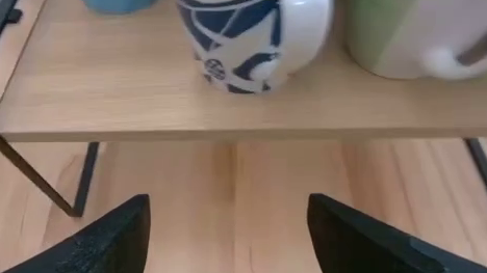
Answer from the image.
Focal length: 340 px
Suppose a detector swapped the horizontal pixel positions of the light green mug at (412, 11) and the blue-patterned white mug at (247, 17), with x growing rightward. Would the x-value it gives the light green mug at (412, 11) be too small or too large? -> Too small
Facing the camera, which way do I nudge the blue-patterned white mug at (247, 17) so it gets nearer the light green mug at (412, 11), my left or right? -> Left
